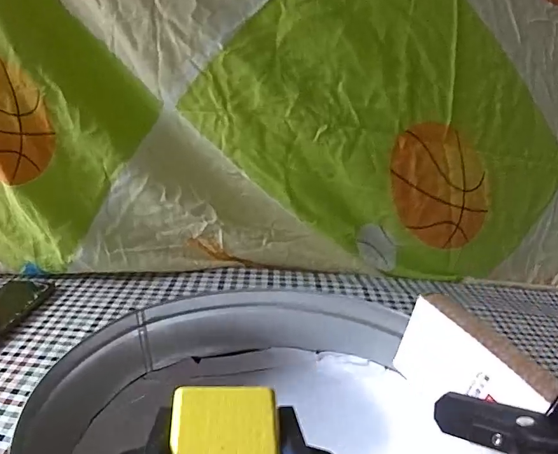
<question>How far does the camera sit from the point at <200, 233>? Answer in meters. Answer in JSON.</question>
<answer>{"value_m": 0.452}</answer>
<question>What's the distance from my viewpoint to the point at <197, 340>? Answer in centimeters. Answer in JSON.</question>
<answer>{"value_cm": 27.5}</answer>
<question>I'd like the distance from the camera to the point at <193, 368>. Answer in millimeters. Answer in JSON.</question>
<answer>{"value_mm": 267}</answer>
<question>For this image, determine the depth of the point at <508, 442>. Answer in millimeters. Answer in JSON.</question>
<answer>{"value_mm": 104}</answer>
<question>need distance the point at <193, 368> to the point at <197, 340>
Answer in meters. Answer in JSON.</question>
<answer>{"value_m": 0.022}</answer>
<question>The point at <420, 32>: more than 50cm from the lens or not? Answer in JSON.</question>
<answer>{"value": false}</answer>
